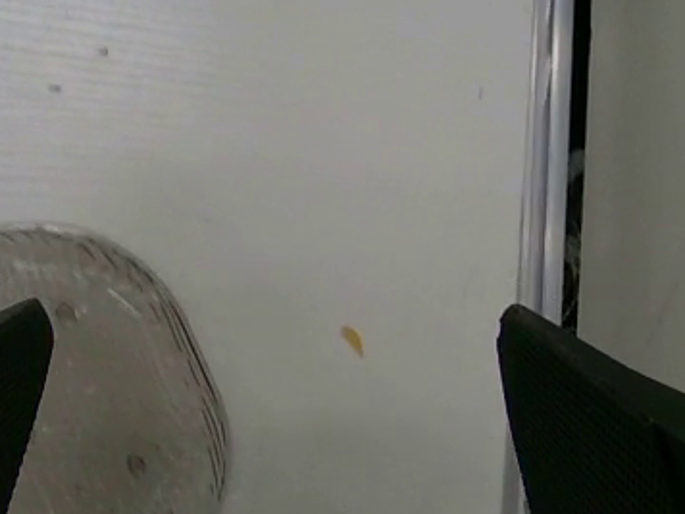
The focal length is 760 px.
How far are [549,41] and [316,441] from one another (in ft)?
0.649

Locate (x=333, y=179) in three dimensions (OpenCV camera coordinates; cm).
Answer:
(-0.4, -3.1, 30.1)

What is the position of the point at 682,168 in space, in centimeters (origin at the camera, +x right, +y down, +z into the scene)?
(13.3, -3.5, 30.0)

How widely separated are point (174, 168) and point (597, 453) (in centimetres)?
21.6

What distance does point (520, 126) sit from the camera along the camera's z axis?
12.73 inches

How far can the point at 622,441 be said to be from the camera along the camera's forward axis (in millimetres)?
94

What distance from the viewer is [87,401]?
27.8 cm

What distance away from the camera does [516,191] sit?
32.4cm

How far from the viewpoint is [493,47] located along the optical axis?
318mm

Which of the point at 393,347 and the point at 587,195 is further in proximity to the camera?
the point at 587,195

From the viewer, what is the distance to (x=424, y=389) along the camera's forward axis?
316mm

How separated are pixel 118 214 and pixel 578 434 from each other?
8.33 inches

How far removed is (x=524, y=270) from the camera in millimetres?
328

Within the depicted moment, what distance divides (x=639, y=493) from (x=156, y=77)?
23.8cm

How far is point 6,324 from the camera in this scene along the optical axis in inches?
4.93

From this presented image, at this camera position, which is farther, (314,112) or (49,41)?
(314,112)

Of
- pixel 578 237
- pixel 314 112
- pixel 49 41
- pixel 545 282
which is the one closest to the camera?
pixel 49 41

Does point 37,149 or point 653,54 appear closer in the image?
point 37,149

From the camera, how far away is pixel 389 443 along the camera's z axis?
31.3 centimetres

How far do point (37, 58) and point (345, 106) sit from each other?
0.118 metres

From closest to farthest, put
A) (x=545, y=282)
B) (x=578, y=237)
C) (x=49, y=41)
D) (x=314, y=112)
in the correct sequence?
(x=49, y=41) < (x=314, y=112) < (x=545, y=282) < (x=578, y=237)

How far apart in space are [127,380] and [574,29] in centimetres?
24.9

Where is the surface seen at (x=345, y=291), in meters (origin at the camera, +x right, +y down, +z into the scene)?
(0.001, 0.014, 0.305)
